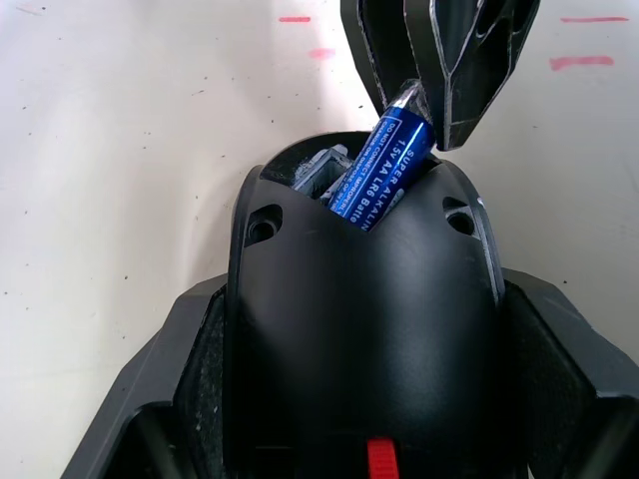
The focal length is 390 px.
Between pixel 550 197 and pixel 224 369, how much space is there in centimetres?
10.3

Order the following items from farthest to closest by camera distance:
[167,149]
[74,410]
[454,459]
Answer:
[167,149], [74,410], [454,459]

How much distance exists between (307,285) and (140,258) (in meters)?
0.061

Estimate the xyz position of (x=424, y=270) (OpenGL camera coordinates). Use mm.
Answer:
(21, -6, -77)

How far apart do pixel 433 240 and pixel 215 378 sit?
0.162 feet

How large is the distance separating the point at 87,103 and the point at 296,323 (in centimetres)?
11.8

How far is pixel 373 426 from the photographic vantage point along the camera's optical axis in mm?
69

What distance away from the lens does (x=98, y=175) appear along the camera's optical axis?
12.4 centimetres

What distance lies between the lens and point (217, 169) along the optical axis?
0.411 feet

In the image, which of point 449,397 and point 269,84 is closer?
point 449,397

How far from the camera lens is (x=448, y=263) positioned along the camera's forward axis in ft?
0.256

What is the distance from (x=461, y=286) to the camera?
77mm

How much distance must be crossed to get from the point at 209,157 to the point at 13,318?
72mm

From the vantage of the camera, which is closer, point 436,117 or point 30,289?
point 436,117

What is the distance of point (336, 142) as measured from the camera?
9.4 centimetres

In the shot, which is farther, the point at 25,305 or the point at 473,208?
the point at 25,305

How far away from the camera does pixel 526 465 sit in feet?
0.236

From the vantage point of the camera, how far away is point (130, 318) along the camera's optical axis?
0.105 metres

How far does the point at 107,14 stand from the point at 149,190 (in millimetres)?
85

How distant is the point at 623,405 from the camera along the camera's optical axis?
5.5cm

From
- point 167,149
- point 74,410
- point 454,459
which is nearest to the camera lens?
point 454,459

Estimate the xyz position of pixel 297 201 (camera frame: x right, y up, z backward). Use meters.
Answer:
(-0.005, 0.008, -0.084)

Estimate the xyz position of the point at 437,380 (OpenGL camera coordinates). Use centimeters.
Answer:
(2.1, -2.6, -7.1)
